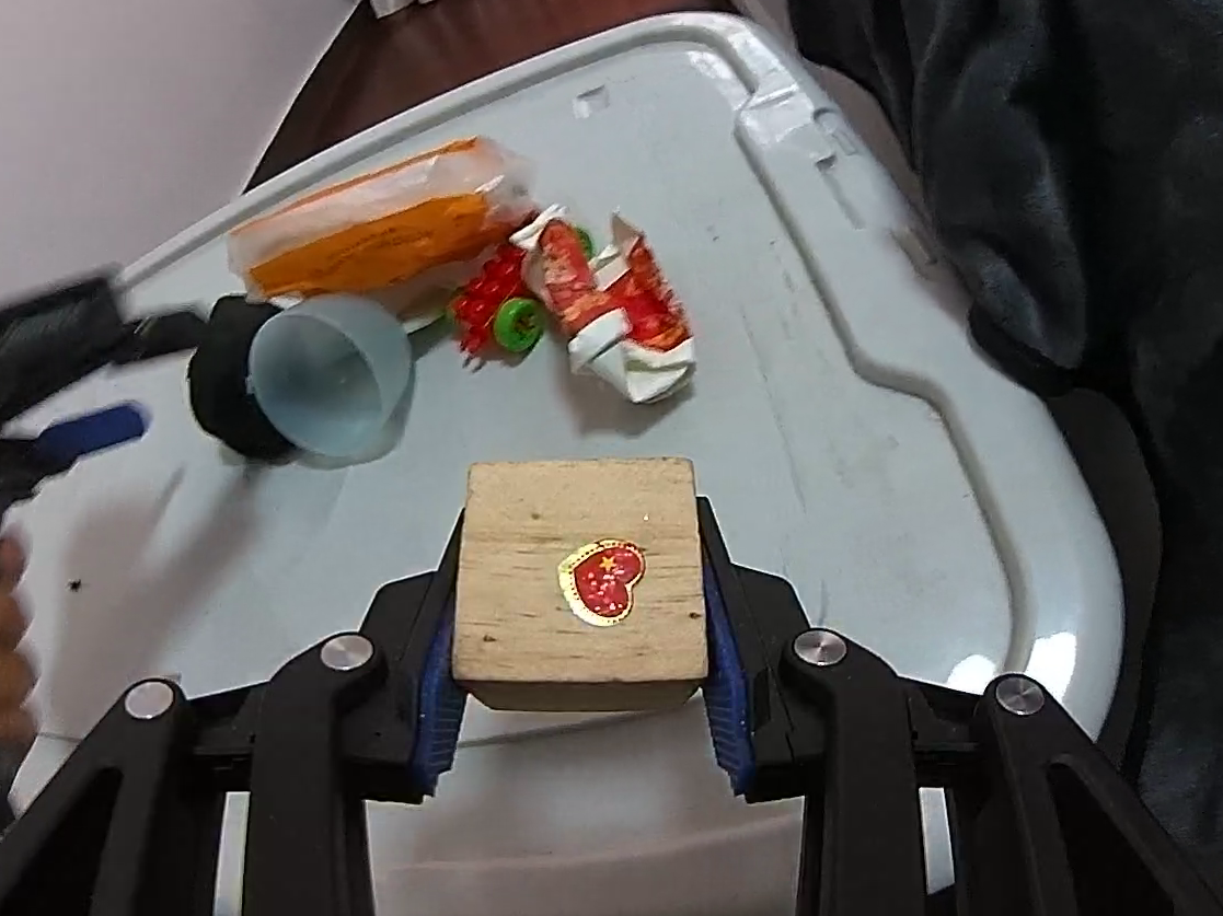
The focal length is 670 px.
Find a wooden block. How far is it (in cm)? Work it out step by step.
Location: (580, 582)
Edge pixels: (457, 588), (700, 583)
Size in the image = sqrt((700 - 457)^2 + (588 - 583)^2) = 243 px
True size ≈ 3.4 cm
Depth = focal length * true size / size in the image = 670 * 3.4 / 243 = 9.4 cm
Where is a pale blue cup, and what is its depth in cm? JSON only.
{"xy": [336, 385], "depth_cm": 25.9}
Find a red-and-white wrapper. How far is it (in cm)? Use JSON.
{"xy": [618, 314], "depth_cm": 20.9}
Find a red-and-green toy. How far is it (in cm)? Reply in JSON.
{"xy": [500, 310], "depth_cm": 25.5}
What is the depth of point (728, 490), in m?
0.198
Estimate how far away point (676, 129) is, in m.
0.320
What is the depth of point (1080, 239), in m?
0.154
